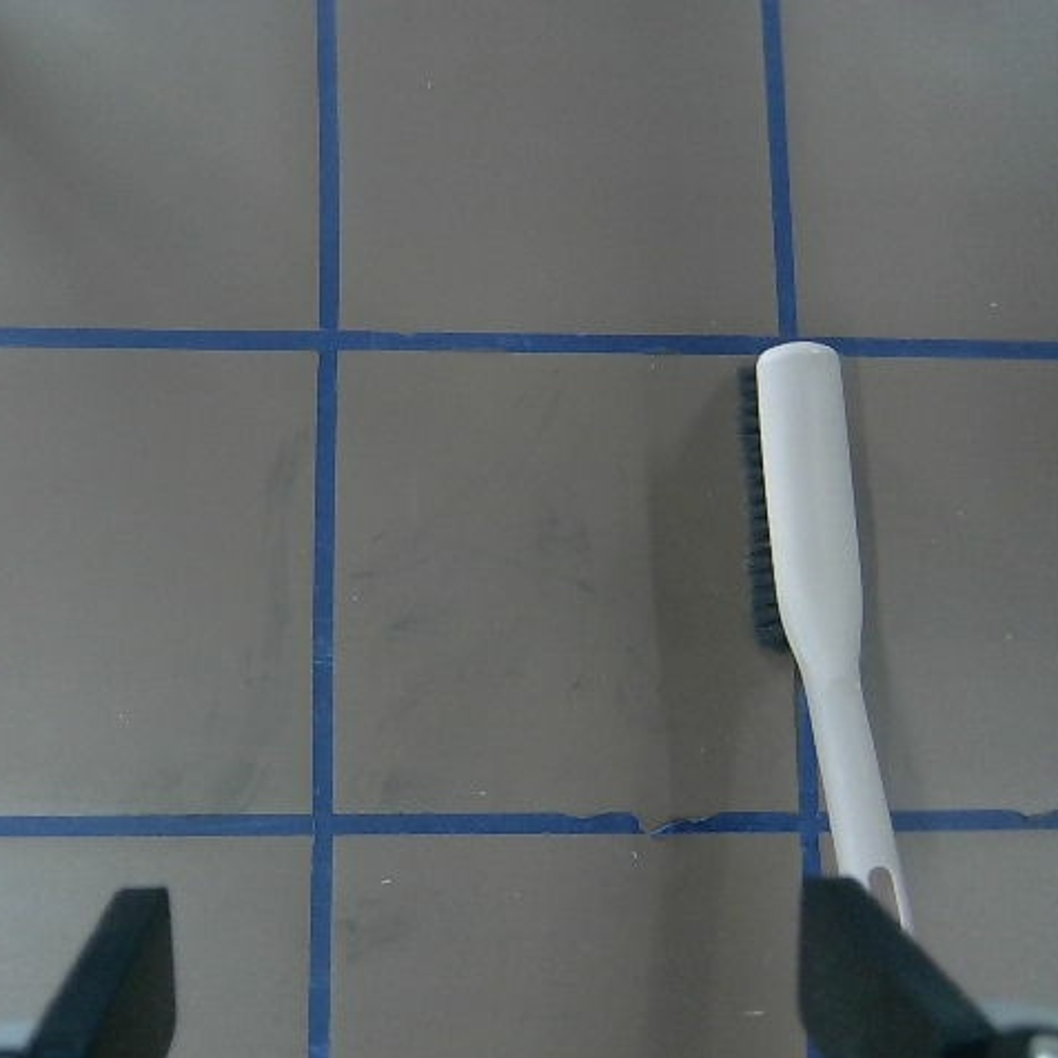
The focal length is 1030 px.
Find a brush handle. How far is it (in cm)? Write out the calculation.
Location: (801, 378)
Edge pixels: (791, 642), (862, 633)
Size in the image = sqrt((862 - 791)^2 + (642 - 633)^2) = 72 px
True size ≈ 3.1 cm
Distance = focal length * true size / size in the image = 1030 * 3.1 / 72 = 44.3 cm
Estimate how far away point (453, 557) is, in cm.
51.2
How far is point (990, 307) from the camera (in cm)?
53.3
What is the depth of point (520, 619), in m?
0.51
